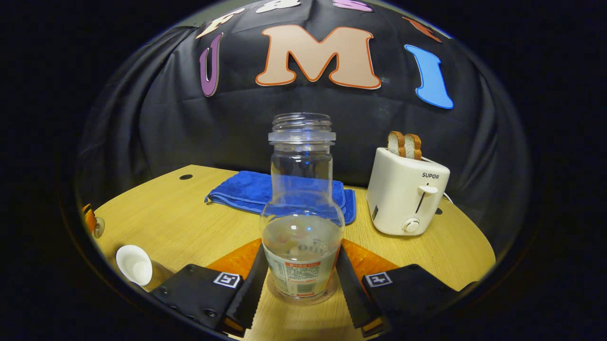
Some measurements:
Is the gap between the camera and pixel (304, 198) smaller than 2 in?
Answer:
no
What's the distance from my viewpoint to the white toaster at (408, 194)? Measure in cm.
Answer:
20.9 cm
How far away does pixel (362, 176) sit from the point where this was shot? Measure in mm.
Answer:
471 mm
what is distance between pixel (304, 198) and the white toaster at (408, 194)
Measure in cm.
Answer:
21.3 cm
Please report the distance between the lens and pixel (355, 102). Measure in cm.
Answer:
37.4 cm
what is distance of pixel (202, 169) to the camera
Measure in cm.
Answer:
57.7 cm
